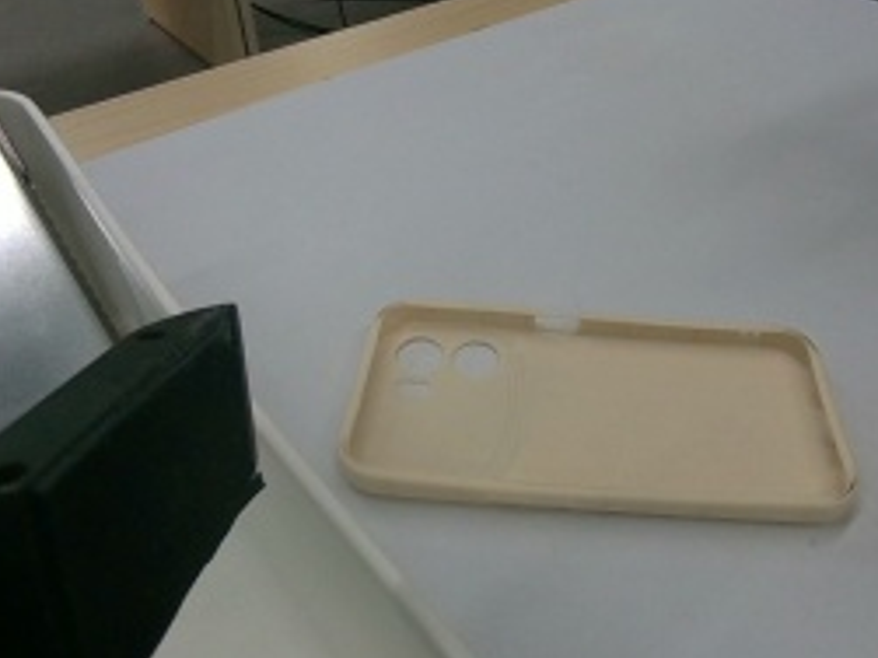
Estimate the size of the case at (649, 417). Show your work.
Real span ≈ 17.2 cm
Opposite edges: (354, 398), (846, 430)
Apparent span = √((846 - 354)² + (430 - 398)²) = 493 px
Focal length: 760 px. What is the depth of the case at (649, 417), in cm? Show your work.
Depth = focal length · real span / apparent span = 760 · 17.2 / 493 = 26.5 cm
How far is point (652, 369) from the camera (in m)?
0.286
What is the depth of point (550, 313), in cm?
30.2
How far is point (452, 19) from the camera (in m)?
0.577
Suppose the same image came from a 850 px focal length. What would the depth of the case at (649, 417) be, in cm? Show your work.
Depth = focal length · real span / apparent span = 850 · 17.2 / 493 = 29.7 cm
